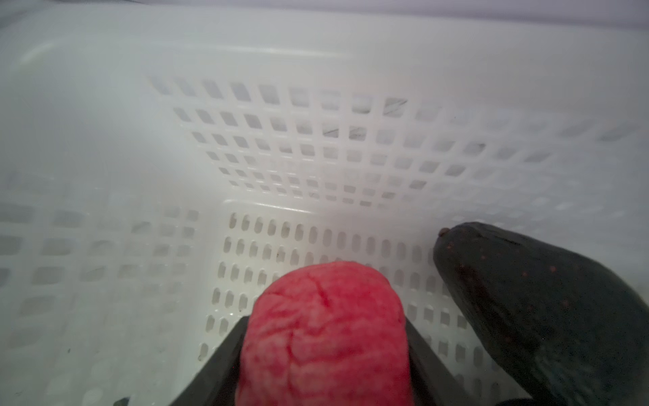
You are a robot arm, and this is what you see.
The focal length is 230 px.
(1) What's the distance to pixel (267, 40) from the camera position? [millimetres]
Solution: 65 mm
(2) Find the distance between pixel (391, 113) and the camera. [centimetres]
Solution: 7.5 cm
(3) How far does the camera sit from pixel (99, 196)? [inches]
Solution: 3.8 in
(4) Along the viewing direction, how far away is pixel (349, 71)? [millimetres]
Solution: 65 mm
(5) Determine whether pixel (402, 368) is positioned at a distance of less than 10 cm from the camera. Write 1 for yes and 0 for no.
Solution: 1
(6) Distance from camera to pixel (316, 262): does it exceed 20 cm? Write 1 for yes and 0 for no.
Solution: 0
